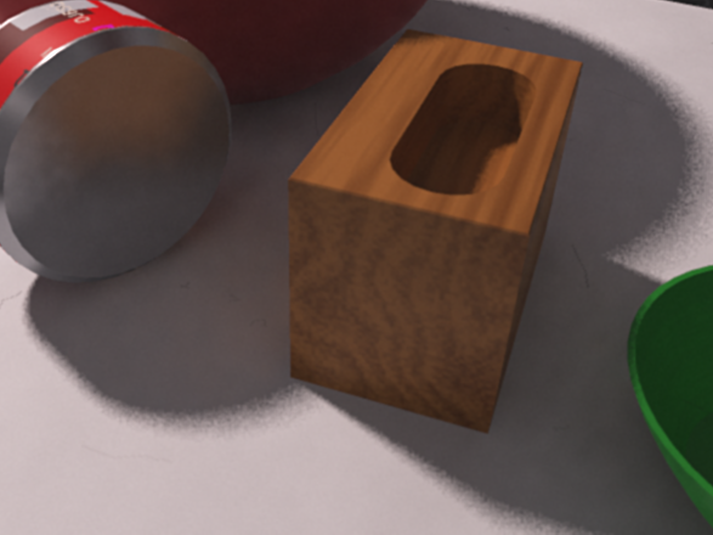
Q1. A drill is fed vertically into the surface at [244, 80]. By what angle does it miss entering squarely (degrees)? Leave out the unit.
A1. 47

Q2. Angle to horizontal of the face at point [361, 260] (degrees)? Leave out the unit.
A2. 90

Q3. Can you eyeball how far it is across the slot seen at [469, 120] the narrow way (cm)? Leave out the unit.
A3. 3.0

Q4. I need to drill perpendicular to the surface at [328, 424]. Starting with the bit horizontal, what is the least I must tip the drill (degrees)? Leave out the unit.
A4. 90

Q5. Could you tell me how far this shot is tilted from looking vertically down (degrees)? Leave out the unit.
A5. 51

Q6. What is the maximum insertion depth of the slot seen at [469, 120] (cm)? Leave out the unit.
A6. 2.1

